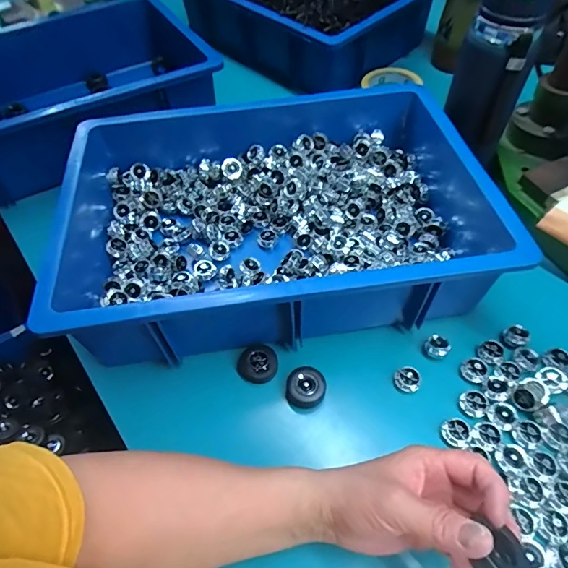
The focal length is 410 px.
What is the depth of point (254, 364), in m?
0.414
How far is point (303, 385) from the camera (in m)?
0.392
